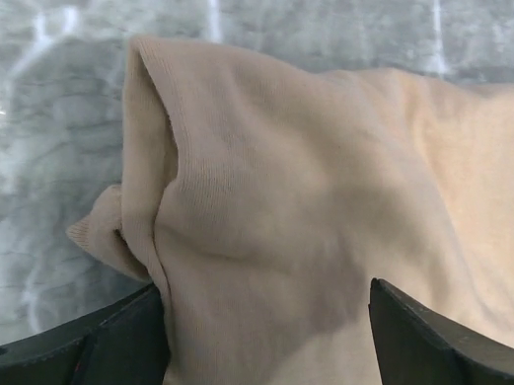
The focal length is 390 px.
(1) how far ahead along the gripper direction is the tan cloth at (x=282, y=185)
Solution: About 1.7 centimeters along the axis.
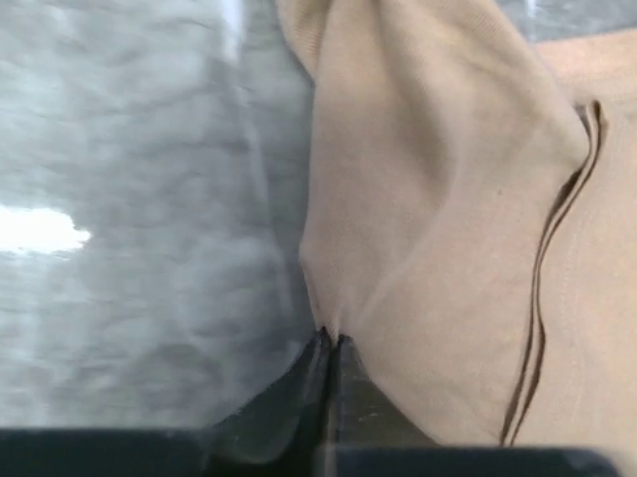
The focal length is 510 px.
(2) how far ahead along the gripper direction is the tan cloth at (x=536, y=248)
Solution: About 3.5 centimeters along the axis.
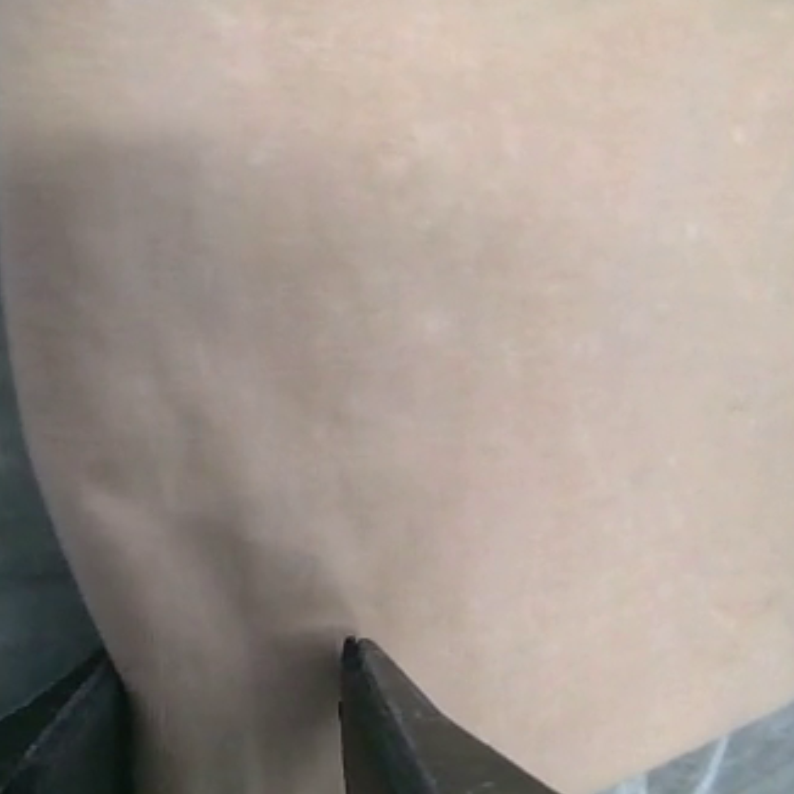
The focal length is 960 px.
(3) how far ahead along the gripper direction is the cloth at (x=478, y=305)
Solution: About 5.3 centimeters along the axis.
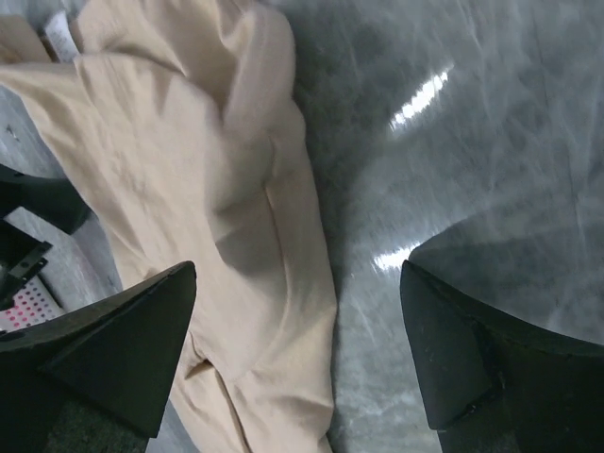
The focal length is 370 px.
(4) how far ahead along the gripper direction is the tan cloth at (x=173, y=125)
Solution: About 6.4 centimeters along the axis.
